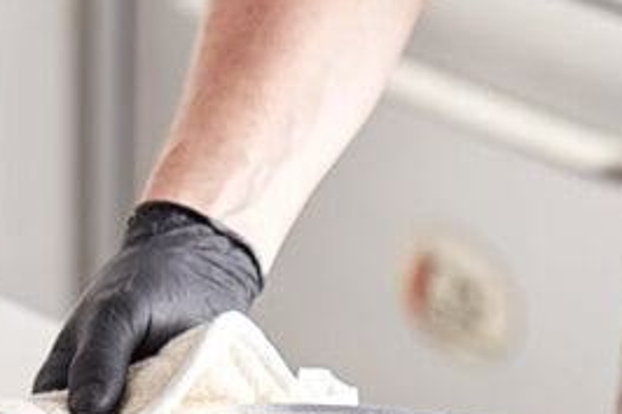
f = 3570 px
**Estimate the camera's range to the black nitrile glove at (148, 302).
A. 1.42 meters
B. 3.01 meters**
A

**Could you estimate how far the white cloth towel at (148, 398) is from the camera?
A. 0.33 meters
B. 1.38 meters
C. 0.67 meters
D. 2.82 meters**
B

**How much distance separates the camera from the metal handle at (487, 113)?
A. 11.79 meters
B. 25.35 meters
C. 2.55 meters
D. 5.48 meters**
C

